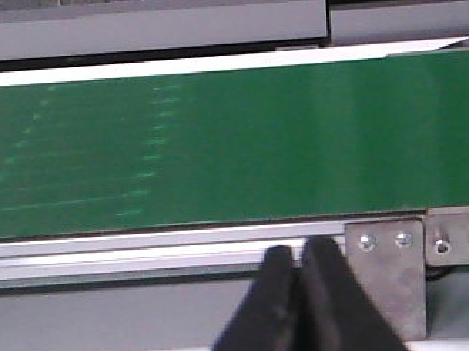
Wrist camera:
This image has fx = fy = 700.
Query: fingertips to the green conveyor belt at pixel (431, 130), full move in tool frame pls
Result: Right 2.5 inches, down 2.5 inches and forward 8.8 inches.
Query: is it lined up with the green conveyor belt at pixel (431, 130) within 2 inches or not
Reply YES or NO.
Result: NO.
